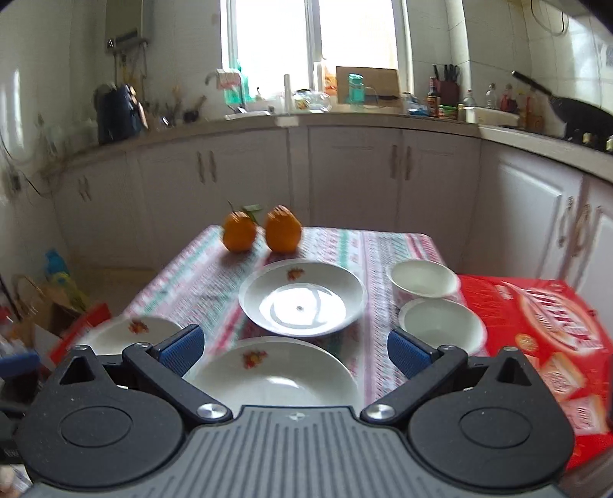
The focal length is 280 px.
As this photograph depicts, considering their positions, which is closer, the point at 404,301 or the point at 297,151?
the point at 404,301

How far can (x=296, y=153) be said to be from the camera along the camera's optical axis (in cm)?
111.8

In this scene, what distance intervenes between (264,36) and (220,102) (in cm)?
51.4

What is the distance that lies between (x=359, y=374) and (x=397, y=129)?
1.020 meters

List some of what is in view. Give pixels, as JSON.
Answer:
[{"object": "red box", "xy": [548, 344]}]

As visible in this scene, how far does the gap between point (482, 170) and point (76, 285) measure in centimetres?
193.6

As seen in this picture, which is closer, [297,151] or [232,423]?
[232,423]

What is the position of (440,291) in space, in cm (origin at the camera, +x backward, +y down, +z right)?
(-40.7, 4.5, 22.6)

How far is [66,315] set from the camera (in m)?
0.870

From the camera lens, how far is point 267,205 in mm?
1247

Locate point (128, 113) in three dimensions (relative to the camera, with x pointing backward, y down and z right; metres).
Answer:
(-1.143, -0.773, -0.869)

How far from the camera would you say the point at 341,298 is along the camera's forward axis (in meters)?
0.434

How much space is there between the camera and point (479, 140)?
961 mm

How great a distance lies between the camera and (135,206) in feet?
4.318

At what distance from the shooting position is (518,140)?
0.643 meters

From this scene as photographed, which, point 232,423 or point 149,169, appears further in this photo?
point 149,169

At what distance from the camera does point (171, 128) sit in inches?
42.82

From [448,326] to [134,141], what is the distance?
1435 mm
